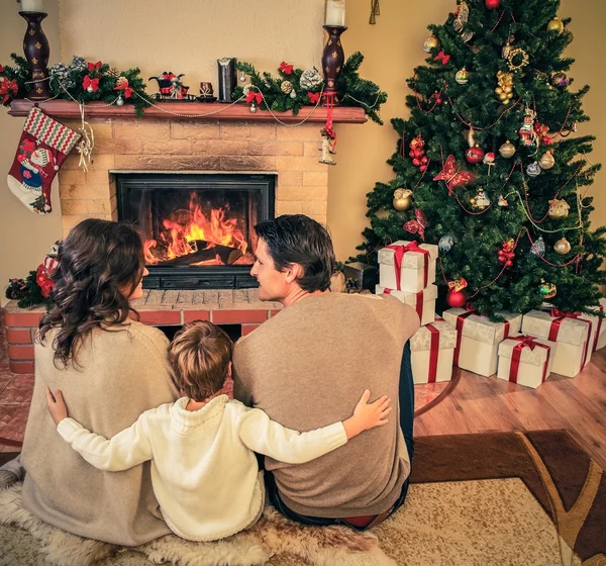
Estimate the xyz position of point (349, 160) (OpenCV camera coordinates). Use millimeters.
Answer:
(279, -729, 3734)

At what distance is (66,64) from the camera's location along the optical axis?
300cm

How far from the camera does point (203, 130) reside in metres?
3.18

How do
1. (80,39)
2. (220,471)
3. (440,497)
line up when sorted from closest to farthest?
1. (220,471)
2. (440,497)
3. (80,39)

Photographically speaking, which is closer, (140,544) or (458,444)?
(140,544)

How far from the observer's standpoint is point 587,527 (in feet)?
6.73

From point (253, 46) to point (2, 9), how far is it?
56.2 inches

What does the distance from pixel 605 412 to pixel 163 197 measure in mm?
2418

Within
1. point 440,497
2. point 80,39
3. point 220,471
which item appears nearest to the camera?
point 220,471

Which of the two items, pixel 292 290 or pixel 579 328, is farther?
pixel 579 328

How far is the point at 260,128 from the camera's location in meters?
3.23

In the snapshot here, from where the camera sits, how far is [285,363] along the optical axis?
164cm

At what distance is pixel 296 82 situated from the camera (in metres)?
3.05

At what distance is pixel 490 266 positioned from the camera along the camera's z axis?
3.21 metres

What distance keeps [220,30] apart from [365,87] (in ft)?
2.51

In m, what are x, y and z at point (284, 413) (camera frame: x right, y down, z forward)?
(-0.05, 0.35, 1.67)

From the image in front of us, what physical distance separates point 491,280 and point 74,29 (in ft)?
7.85

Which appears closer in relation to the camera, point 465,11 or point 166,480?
point 166,480

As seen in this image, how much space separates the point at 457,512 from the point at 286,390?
0.87m

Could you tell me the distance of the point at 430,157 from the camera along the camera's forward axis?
10.9 feet

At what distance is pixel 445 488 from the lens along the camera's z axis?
224cm

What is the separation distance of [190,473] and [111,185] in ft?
6.56

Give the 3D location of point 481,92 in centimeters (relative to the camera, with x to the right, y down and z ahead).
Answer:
(87, -93, 308)
